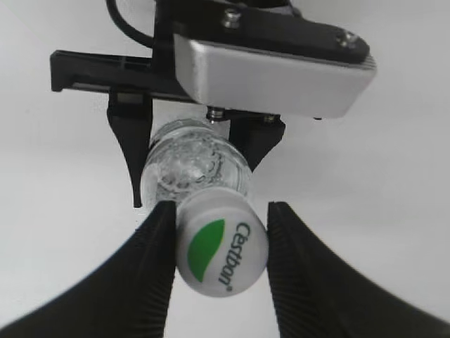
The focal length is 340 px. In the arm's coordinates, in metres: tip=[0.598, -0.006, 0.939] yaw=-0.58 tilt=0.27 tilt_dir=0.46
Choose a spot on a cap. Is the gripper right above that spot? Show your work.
Cap: at (219, 245)
Going straight down, the gripper lands at: (223, 228)
Error right in the picture ~ -0.004 m
Error up in the picture ~ 0.002 m
Picture right, in the arm's axes = (cos(yaw), sin(yaw)) = (cos(-0.58), sin(-0.58)) = (0.836, -0.548)
Picture up, in the arm's axes = (-sin(yaw), cos(yaw)) = (0.548, 0.836)
Move = error right * picture right + error up * picture up = -0.004 * (0.836, -0.548) + 0.002 * (0.548, 0.836) = (-0.002, 0.004) m
Target = tip + move = (0.598, -0.006) + (-0.002, 0.004) = (0.596, -0.002) m
Distance to move = sqrt((-0.002)**2 + 0.004**2) = 0.004 m
Lined up (within 0.02 m)? 0.004 < 0.02, so yes
